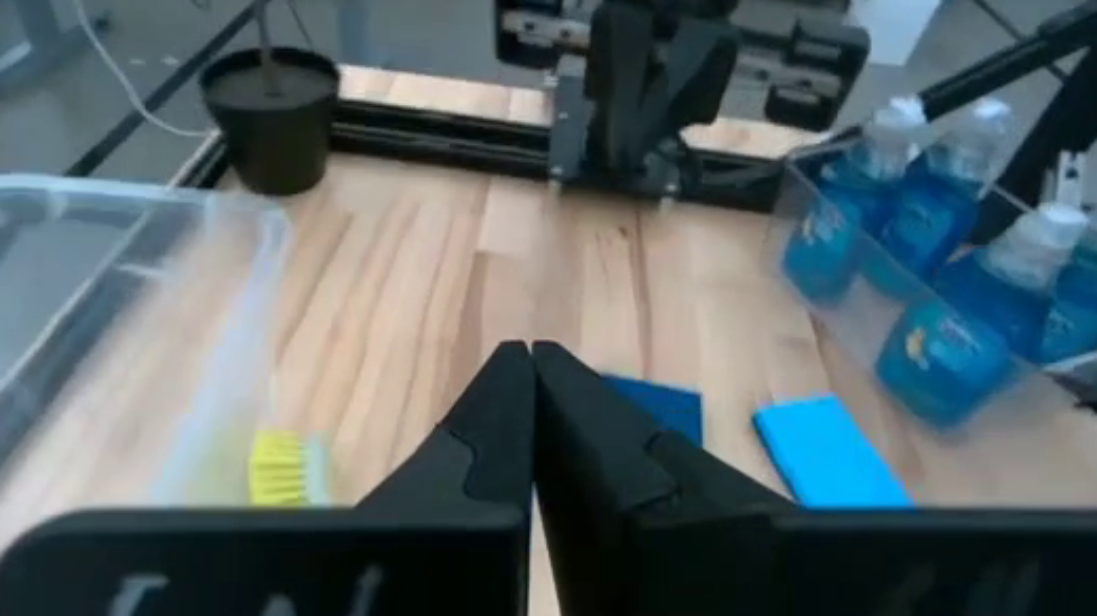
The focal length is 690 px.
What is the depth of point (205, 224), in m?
0.358
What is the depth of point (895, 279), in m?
0.462
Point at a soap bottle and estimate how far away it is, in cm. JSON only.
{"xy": [861, 176], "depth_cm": 50.8}
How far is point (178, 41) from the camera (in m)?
2.730
